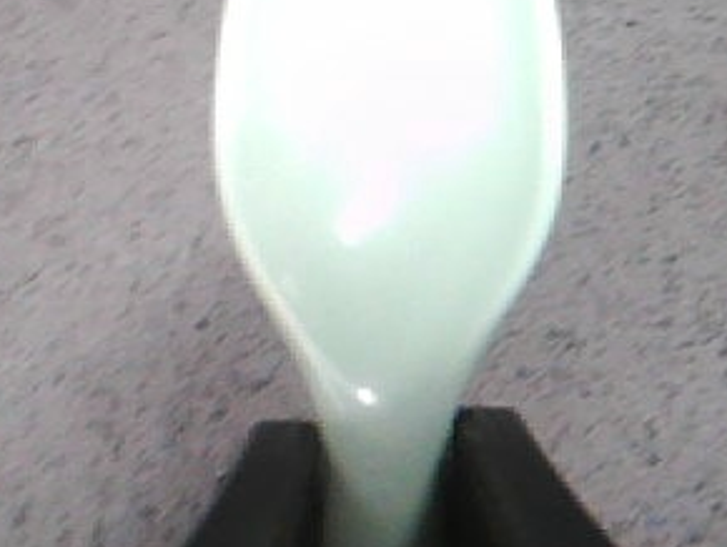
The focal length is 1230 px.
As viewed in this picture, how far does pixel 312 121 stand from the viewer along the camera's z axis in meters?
0.113

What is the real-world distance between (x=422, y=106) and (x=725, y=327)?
21.9 cm

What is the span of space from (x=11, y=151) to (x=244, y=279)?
0.234 feet

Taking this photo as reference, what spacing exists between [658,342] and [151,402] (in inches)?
4.94

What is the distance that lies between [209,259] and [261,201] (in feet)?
0.669

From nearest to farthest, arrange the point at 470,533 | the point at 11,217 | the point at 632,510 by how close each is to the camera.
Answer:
the point at 470,533
the point at 632,510
the point at 11,217

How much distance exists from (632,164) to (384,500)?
0.751 ft

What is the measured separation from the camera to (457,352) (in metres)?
0.113

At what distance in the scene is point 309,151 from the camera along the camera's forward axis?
114 millimetres

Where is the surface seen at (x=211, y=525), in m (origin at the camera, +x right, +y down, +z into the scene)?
(-0.012, 0.019, 0.097)

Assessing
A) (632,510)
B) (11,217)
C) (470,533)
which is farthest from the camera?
(11,217)

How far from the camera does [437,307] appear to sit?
0.114 metres

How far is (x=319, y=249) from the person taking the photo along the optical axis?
4.53 inches

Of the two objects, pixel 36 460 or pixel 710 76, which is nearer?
pixel 36 460

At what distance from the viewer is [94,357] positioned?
30.9 cm

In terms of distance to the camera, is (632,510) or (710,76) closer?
(632,510)

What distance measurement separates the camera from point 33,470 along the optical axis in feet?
0.987

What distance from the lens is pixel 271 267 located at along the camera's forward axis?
11.6 centimetres

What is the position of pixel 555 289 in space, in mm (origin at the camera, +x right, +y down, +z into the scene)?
(49, 4, 315)

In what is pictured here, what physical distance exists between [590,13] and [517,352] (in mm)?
99

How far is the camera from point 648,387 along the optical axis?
30.7 cm

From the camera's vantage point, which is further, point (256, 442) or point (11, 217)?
point (11, 217)

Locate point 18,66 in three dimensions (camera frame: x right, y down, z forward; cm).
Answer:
(-9.3, -5.6, 33.5)
